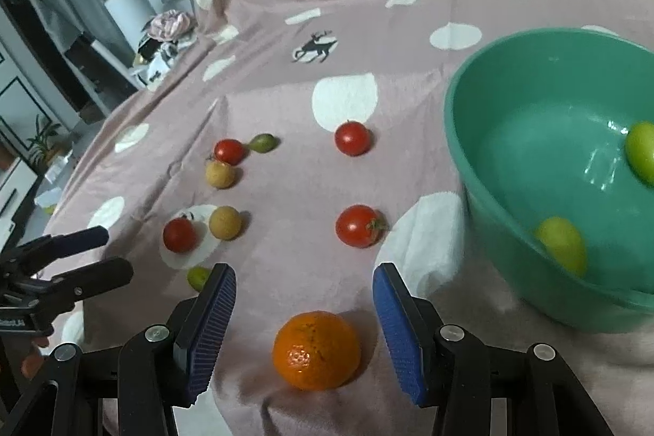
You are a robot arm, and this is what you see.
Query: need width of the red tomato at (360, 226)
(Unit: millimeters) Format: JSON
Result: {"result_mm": 28}
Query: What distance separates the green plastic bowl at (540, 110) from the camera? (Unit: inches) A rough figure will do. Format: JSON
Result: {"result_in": 8}
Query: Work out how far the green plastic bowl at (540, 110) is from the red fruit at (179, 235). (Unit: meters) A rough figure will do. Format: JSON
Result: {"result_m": 0.31}
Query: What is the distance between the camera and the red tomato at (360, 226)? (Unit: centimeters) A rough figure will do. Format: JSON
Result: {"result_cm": 20}
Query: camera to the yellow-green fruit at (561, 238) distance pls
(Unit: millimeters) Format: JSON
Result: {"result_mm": 125}
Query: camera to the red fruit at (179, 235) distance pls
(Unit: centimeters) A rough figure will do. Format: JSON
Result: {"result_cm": 26}
